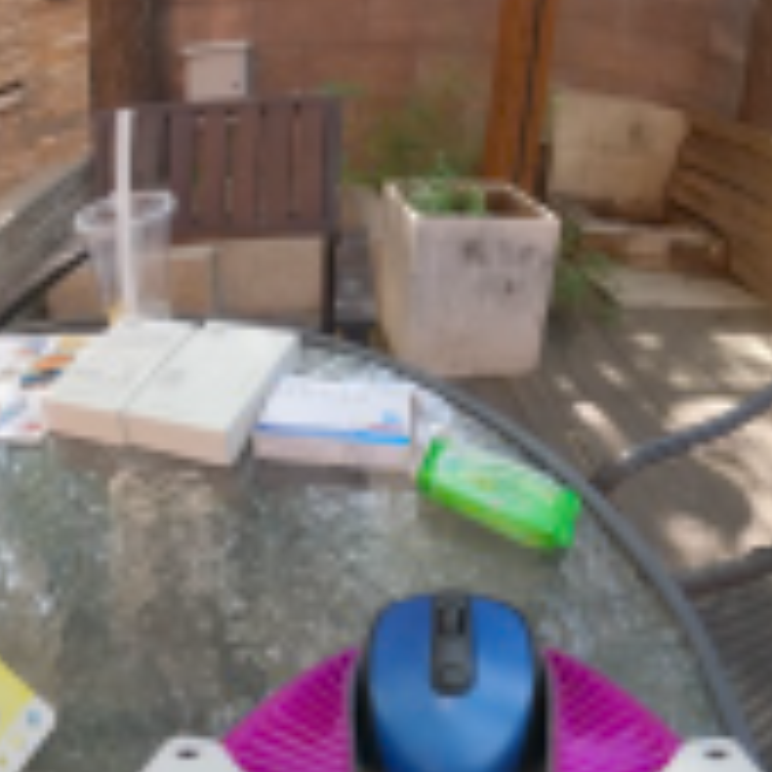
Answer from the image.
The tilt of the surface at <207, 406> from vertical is 88°.
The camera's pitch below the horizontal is 34°.
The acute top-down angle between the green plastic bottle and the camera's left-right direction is 31°.
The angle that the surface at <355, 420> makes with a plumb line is 90°.
